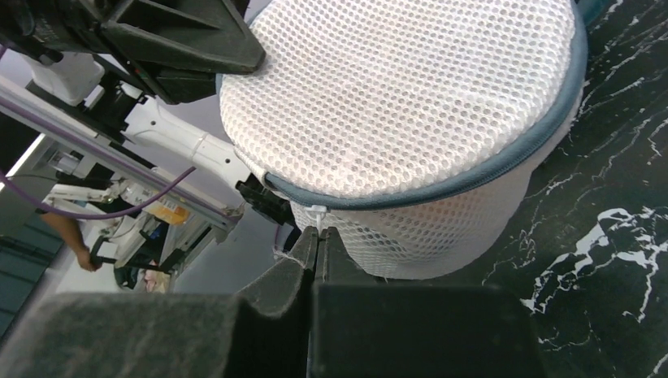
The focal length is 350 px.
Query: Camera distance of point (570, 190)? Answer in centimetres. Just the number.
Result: 31.9
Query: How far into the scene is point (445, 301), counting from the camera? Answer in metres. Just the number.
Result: 0.033
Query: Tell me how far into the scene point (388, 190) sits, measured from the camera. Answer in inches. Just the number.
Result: 5.1
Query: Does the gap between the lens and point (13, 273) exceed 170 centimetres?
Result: yep
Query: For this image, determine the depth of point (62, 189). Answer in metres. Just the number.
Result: 1.192
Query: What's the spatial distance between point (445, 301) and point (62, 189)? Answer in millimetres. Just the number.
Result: 1485
